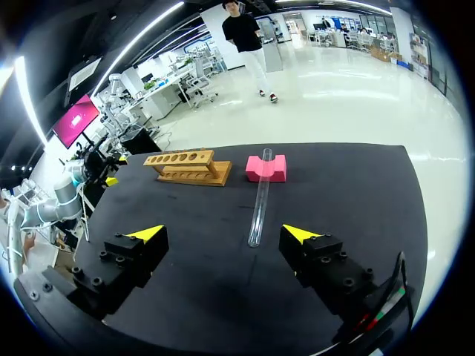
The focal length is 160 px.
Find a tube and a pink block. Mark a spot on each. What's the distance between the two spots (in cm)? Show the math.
Tube: pixel (263, 188), depth ≈ 31.2 cm
Pink block: pixel (277, 166), depth ≈ 29.3 cm
Offset in the image plane ≈ 5.1 cm
Depth offset = 31.2 − 29.3 = 1.9 cm
Total distance = √(offset in the image plane² + depth offset²) = √(5.1² + 1.9²) = 5.4 cm
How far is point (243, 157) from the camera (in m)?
0.401
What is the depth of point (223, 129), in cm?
207.1
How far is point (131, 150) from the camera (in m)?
1.990
